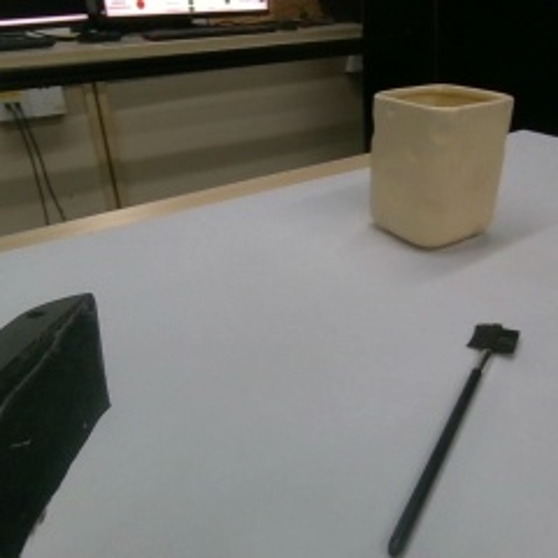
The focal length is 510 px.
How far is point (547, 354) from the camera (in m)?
0.281
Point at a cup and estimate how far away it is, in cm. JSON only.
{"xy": [438, 166], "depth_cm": 35.6}
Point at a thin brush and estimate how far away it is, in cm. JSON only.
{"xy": [445, 438], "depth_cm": 22.8}
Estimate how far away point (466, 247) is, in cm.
39.9
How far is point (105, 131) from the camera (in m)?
1.449
